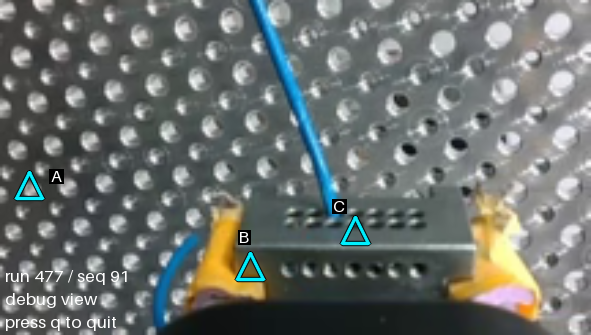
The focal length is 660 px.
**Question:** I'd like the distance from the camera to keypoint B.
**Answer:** approximately 12.3 cm

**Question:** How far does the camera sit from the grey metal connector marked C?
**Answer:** approximately 12.1 cm

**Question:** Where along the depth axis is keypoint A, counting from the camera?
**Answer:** approximately 31.7 cm

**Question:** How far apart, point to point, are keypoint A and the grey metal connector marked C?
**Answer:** approximately 23.6 cm

